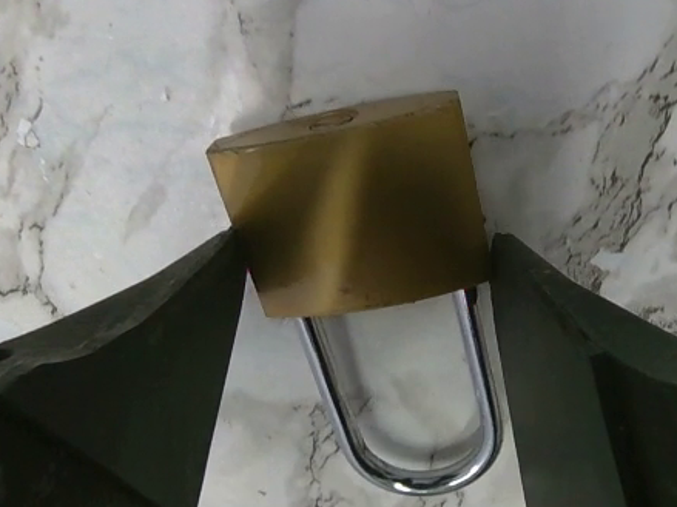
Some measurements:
Question: Q: how far are the fingertips from the padlock at (353, 210) in centimetres?
Answer: 2.1

